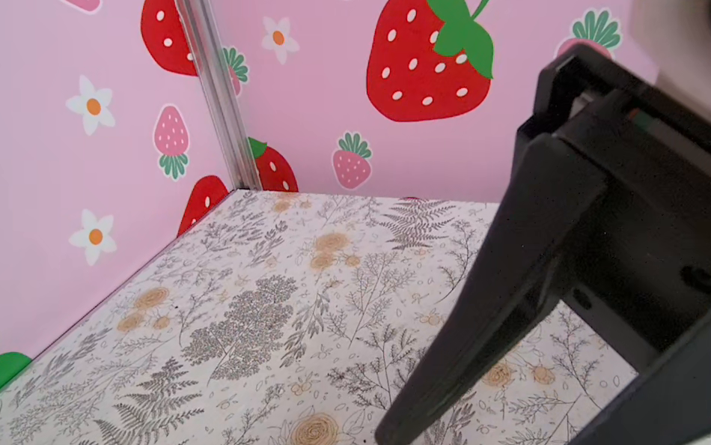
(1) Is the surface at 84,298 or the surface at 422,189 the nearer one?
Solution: the surface at 84,298
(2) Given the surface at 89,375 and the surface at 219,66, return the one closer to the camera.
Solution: the surface at 89,375
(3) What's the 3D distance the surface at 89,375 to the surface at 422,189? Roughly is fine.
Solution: 19 in
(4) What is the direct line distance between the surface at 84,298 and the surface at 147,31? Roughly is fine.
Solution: 13 in
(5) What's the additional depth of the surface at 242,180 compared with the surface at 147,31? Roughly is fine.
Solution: 7 in
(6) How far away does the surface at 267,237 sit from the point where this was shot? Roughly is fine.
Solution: 27 in
